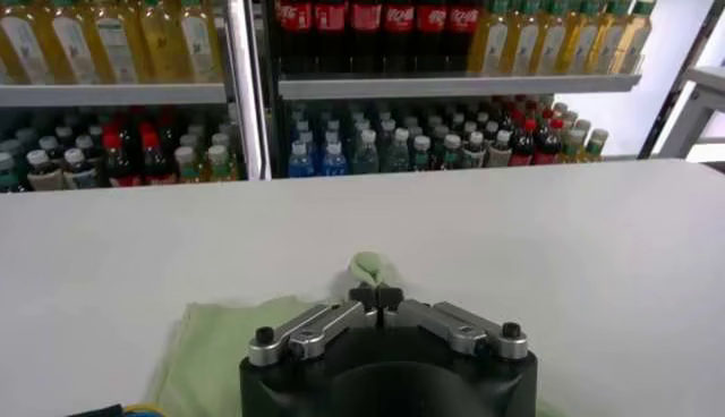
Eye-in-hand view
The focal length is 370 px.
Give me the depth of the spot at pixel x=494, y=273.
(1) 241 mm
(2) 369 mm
(1) 241 mm

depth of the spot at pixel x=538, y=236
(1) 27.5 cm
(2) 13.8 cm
(1) 27.5 cm

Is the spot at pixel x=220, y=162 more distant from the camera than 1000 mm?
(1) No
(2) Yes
(1) No

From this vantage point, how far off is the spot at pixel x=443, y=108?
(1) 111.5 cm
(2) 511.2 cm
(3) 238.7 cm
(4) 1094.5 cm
(1) 111.5 cm

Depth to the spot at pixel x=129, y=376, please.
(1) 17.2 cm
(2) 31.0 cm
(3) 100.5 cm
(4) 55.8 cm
(1) 17.2 cm

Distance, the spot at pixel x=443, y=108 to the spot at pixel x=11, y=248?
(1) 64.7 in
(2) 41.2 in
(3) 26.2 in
(2) 41.2 in

